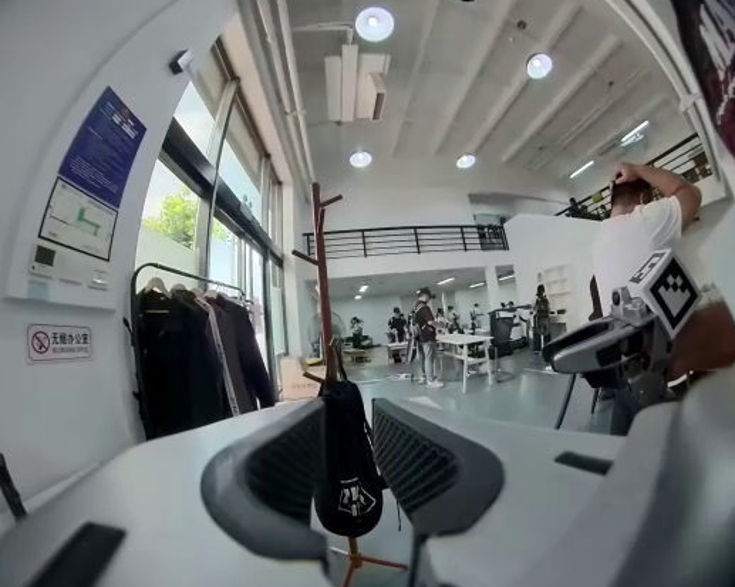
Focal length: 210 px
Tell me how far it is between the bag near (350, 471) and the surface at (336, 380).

I get 26cm.

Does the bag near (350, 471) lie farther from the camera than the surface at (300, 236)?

No.

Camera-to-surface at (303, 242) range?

It's 537cm away.

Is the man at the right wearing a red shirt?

No, it's white.

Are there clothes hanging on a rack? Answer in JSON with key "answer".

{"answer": "yes"}

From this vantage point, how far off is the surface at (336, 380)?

Looks like 61cm.

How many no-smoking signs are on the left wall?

Just one.

